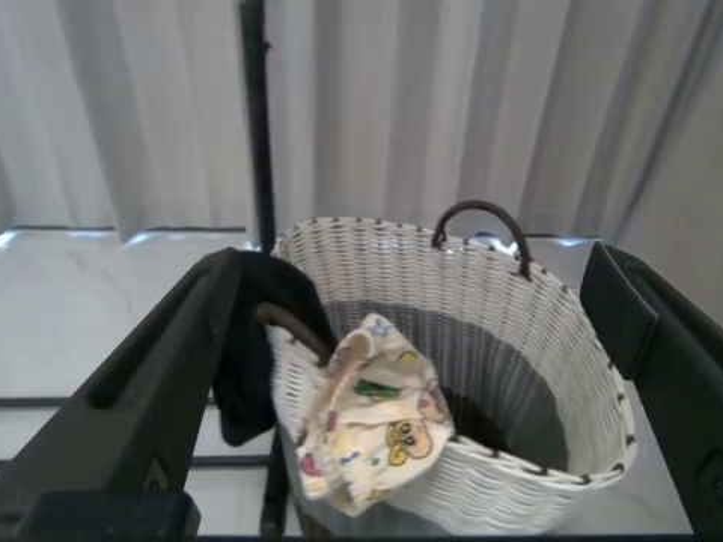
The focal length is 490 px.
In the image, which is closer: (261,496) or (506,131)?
(261,496)

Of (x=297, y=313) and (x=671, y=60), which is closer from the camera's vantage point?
(x=297, y=313)

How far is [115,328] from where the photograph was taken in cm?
115.7

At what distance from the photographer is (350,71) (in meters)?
1.21

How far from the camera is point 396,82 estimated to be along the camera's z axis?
1232 mm

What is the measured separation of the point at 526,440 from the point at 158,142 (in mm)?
1176

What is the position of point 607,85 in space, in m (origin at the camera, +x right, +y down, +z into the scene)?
(0.611, -0.463, 1.189)

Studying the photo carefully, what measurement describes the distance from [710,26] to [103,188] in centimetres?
156.5

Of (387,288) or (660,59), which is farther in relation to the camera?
(660,59)

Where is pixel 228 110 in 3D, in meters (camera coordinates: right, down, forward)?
(-0.349, -0.420, 1.281)

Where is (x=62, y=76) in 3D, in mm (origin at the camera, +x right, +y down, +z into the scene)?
(-717, -468, 1175)

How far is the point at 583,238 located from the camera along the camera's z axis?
1457 millimetres

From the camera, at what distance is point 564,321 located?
1.946 feet

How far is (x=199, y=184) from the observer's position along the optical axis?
1.42 metres

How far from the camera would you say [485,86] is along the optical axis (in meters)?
1.23

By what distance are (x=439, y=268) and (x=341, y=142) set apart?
2.370ft

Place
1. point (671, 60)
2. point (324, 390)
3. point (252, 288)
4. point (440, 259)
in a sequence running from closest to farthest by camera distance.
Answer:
point (324, 390) → point (252, 288) → point (440, 259) → point (671, 60)

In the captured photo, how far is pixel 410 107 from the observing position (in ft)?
4.20

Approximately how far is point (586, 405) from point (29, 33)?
135.2 centimetres

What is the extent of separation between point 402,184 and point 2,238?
1.15 metres

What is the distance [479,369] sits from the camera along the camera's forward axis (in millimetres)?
766

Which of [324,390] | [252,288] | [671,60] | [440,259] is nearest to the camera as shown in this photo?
[324,390]

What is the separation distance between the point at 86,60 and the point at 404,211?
0.90 m
